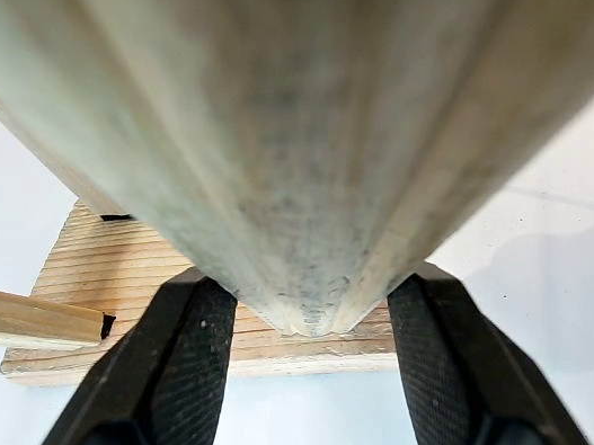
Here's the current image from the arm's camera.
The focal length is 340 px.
More than 10 centimetres between the camera and the surface at (185,358)?
Answer: no
More than 11 centimetres between the camera and the surface at (221,292)?
Answer: no
More than 12 centimetres between the camera and the surface at (457,301)?
Answer: no
More than 5 centimetres between the camera and the surface at (444,300)?
Answer: yes
More than 10 centimetres between the camera and the surface at (587,251)?
Answer: yes
More than 41 centimetres between the camera and the surface at (303,389)?
Answer: no
Estimate depth: the surface at (78,308). Roughly is fine.
Answer: About 17 centimetres from the camera.
